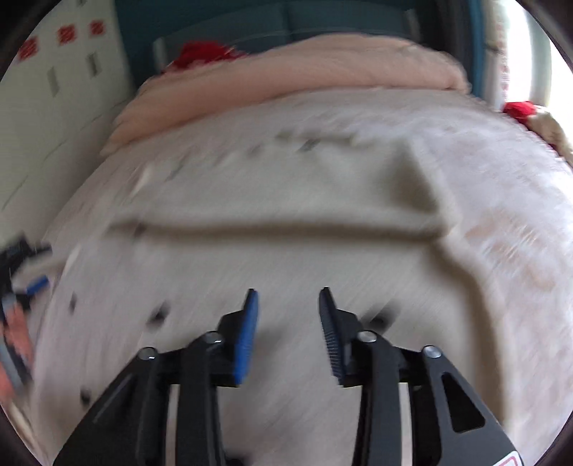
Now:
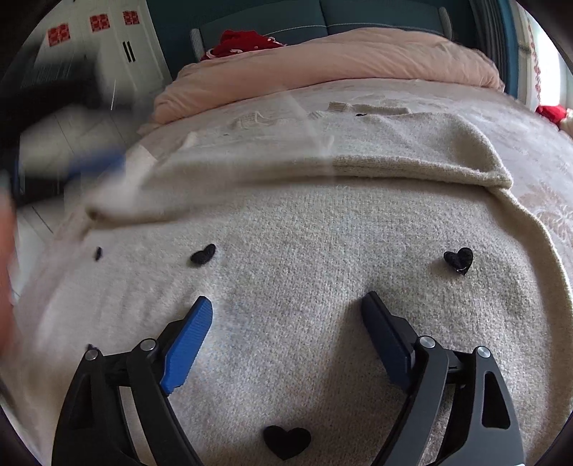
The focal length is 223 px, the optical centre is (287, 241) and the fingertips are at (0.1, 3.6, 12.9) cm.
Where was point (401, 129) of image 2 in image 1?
[344, 167]
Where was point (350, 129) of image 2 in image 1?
[291, 170]
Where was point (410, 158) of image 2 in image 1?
[342, 213]
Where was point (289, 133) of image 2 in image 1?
[232, 176]
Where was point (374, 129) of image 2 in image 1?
[315, 169]
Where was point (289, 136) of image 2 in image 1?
[232, 181]
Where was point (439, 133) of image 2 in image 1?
[382, 171]
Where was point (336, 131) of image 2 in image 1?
[278, 173]
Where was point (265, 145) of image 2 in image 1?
[210, 192]
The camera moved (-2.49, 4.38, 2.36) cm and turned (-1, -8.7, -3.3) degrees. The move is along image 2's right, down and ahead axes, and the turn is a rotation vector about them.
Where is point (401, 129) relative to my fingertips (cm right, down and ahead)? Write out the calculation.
Same point in image 1: (344, 167)
Lens distortion: too large to triangulate
Depth ≈ 21.1 cm
Right of the camera ≈ 13.3 cm
Down from the camera ≈ -13.0 cm
Offset = (right, down, depth) - fingertips = (13.3, -13.0, 21.1) - (0.1, 3.6, 12.9) = (13.2, -16.6, 8.2) cm
Between the fingers? no
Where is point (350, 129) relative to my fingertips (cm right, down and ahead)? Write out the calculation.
Same point in image 1: (291, 170)
Lens distortion: too large to triangulate
Depth ≈ 23.5 cm
Right of the camera ≈ 7.5 cm
Down from the camera ≈ -13.3 cm
Offset = (right, down, depth) - fingertips = (7.5, -13.3, 23.5) - (0.1, 3.6, 12.9) = (7.4, -16.9, 10.6) cm
Between the fingers? no
